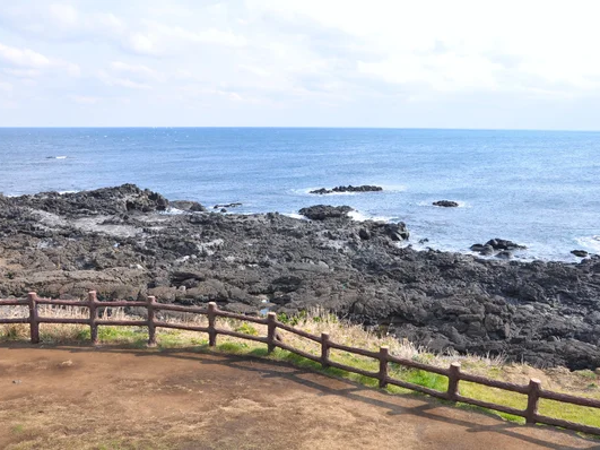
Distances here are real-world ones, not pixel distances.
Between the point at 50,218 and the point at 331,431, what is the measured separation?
135ft

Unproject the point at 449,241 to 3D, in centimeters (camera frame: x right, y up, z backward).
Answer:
(1150, -127, -4298)

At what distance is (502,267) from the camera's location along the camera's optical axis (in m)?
33.5

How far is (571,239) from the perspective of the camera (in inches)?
1704

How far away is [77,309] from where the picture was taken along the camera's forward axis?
19.9 metres

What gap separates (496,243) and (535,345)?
20.8m

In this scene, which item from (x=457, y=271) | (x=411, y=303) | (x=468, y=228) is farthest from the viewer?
(x=468, y=228)

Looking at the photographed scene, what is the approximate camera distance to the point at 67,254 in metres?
33.4

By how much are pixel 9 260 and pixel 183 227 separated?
44.4 feet

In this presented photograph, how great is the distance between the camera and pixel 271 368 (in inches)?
496

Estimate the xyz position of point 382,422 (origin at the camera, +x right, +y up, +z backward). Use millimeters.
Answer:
(1517, -3624, -10283)

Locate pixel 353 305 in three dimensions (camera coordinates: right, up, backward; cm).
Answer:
(233, -355, -2459)

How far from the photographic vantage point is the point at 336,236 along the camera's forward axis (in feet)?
134

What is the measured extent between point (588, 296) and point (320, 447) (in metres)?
23.2

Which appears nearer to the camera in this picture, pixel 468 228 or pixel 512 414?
pixel 512 414

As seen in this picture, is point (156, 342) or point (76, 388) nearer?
point (76, 388)

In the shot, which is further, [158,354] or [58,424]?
[158,354]

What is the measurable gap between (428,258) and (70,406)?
27228mm

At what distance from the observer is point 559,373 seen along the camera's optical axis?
16.6 m

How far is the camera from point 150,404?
1087 centimetres

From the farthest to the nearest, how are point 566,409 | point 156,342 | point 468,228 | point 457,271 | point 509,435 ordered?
point 468,228
point 457,271
point 156,342
point 566,409
point 509,435

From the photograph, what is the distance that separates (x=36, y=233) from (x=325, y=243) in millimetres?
19821

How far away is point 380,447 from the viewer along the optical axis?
9458mm
